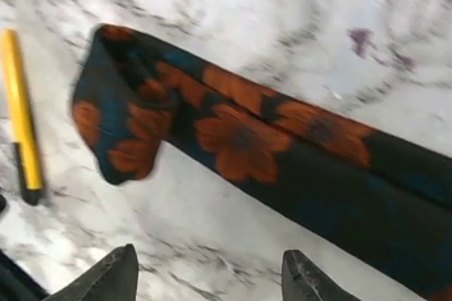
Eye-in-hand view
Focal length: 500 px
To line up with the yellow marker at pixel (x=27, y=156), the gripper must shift left.
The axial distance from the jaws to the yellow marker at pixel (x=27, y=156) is 126 millimetres.
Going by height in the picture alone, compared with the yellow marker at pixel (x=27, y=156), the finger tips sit lower.
